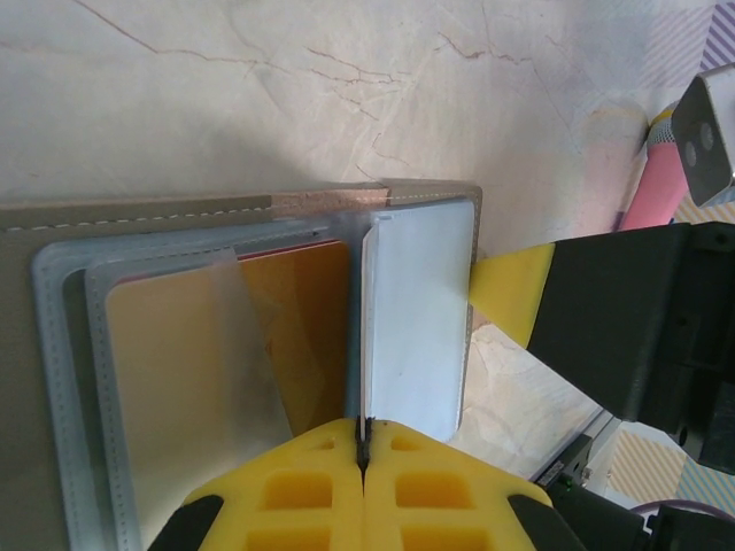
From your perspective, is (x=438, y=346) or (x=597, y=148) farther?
(x=597, y=148)

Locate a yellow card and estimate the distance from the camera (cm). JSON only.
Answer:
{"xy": [218, 344], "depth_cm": 9.0}

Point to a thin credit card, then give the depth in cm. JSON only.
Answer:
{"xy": [368, 333], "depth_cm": 12.8}

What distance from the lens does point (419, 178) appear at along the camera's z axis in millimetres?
146

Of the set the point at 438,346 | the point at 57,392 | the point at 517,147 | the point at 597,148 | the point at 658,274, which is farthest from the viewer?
the point at 597,148

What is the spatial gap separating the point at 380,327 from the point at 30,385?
3.38 inches

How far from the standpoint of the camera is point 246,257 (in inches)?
3.64

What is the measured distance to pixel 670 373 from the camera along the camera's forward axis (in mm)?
129

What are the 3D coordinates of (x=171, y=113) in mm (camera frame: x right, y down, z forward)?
(-35, -31, 84)

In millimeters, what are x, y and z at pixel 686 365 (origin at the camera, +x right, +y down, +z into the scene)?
(93, 25, 128)

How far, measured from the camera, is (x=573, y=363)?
13.6cm

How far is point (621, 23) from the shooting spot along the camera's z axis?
257mm

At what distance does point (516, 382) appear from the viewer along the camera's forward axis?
25.7cm

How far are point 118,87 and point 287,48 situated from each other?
3.8 cm

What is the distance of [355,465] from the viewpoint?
7.0 cm

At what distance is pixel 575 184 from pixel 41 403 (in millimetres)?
265

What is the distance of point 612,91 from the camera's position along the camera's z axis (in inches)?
10.67

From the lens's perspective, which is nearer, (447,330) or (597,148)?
(447,330)

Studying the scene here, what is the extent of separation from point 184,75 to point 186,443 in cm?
7.1
